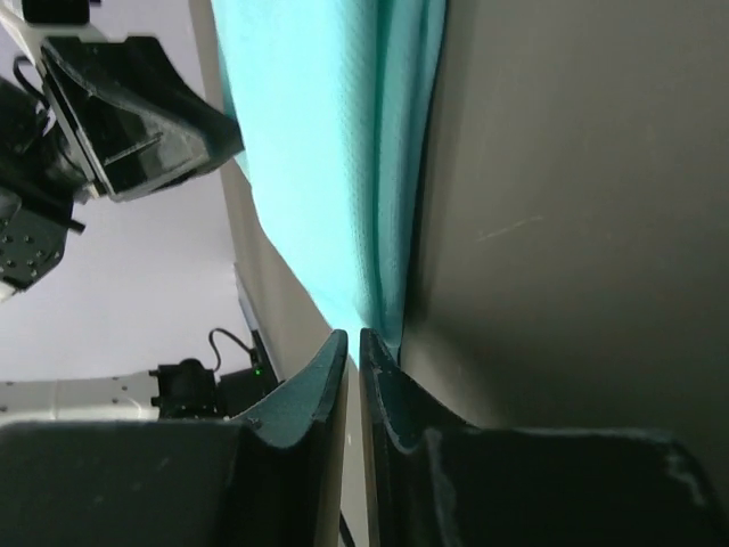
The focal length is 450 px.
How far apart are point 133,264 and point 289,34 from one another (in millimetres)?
755

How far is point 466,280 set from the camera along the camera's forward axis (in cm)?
11.5

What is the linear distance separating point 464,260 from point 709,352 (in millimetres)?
59

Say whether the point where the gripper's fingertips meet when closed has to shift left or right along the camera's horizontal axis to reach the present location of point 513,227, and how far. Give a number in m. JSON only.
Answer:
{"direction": "right", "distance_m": 0.035}

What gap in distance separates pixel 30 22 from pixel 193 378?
0.409 metres

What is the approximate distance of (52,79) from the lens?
0.892 feet

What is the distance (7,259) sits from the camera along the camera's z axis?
0.349 m

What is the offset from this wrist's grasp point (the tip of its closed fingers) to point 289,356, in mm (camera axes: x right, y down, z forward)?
(-68, 55, 279)

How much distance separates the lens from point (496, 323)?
4.20 inches

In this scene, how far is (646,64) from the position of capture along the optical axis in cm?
6.1

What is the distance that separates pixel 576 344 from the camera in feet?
0.276

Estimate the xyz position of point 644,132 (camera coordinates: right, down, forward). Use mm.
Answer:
(40, -21, 64)

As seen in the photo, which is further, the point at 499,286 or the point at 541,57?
the point at 499,286

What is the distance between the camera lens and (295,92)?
140 millimetres

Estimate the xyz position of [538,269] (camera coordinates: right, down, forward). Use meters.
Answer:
(0.035, -0.002, 0.090)

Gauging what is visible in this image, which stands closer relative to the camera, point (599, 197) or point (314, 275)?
point (599, 197)

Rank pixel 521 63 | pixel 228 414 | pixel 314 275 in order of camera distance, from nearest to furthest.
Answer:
pixel 521 63, pixel 314 275, pixel 228 414

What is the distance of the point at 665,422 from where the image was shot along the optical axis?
0.230 ft

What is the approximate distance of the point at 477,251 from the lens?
0.353ft

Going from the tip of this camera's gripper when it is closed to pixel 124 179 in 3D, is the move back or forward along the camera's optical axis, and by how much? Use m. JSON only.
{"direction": "forward", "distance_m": 0.134}

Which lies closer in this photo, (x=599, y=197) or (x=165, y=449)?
(x=165, y=449)

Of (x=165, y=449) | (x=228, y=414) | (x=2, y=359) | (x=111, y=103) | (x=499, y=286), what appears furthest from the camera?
(x=2, y=359)

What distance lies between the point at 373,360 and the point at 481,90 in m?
0.067

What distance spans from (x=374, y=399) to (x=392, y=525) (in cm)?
2.9

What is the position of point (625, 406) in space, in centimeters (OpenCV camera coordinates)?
(4.5, 2.2, 7.7)

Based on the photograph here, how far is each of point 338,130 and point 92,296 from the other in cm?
81.7

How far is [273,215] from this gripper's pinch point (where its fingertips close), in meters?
0.094
